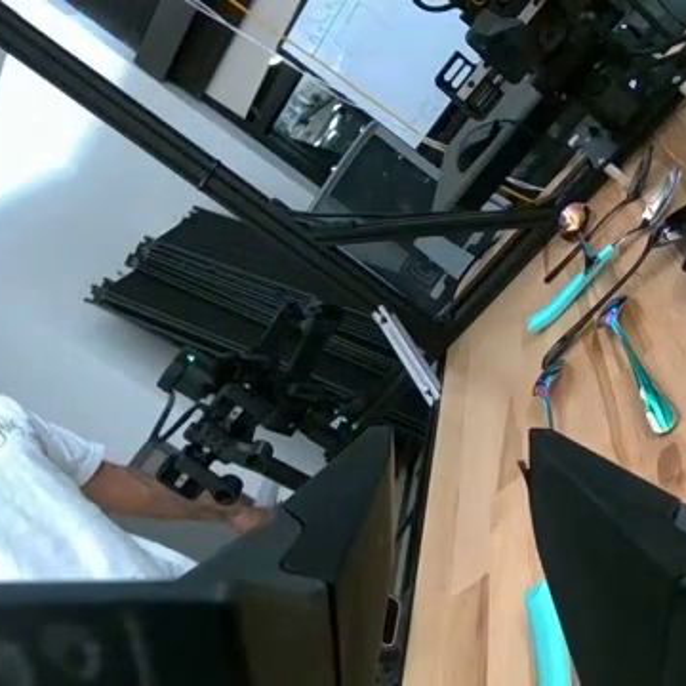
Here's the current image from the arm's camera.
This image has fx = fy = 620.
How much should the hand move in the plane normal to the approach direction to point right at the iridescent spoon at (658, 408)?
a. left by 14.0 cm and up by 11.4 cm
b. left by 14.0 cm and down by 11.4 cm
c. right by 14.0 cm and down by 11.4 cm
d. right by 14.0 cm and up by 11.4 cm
c
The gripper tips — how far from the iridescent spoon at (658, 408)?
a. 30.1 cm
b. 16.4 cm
a
